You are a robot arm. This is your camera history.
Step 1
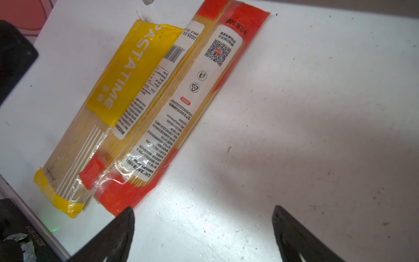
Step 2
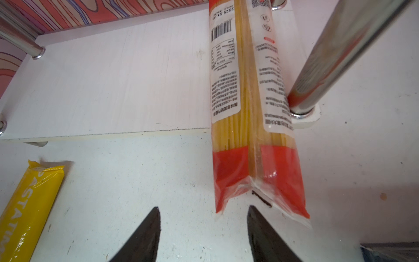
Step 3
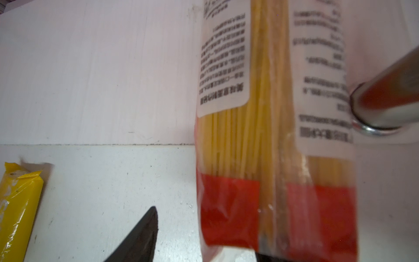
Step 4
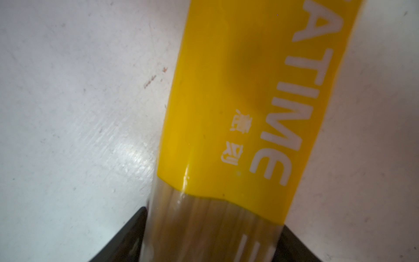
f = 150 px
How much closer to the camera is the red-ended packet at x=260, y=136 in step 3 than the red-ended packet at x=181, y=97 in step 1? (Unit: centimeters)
10.8 centimeters
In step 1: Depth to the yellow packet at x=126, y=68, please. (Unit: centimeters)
19.3 centimeters
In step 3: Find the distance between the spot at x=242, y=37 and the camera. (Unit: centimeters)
7.6 centimeters
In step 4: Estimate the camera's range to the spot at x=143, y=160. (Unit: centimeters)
9.4 centimeters
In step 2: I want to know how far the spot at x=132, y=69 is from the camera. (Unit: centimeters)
23.0 centimeters
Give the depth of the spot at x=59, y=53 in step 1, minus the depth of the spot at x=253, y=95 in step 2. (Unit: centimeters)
14.9 centimeters
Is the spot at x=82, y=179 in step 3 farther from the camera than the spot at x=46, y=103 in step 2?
No
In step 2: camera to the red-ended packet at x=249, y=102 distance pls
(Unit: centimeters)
12.8 centimeters
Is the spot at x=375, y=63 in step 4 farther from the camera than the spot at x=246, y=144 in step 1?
No
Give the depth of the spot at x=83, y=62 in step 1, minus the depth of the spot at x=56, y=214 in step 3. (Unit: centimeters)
4.3 centimeters
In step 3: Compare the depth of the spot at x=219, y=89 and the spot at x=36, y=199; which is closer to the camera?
The spot at x=219, y=89
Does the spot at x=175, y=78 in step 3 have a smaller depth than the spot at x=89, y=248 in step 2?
Yes
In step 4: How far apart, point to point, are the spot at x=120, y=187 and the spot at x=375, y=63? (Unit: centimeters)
17.4 centimeters
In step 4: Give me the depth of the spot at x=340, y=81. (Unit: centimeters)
9.0 centimeters
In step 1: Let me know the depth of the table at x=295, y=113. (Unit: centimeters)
16.1 centimeters
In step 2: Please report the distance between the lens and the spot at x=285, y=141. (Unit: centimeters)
11.5 centimeters
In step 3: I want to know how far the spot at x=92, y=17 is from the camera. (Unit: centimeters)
16.7 centimeters
